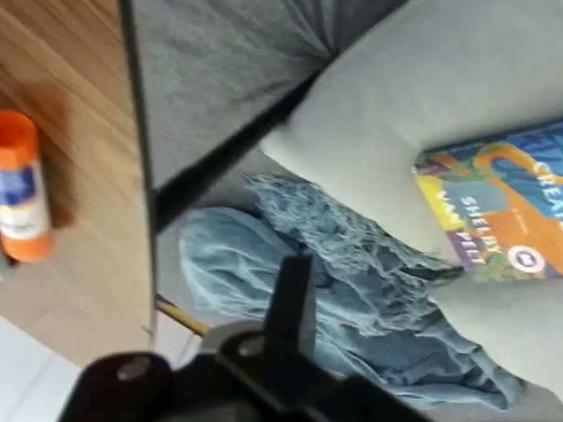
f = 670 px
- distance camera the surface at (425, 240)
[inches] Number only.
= 31.0
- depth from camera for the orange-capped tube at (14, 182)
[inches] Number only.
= 14.8
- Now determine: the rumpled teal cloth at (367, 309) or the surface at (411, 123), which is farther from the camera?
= rumpled teal cloth at (367, 309)
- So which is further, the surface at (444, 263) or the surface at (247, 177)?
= surface at (247, 177)
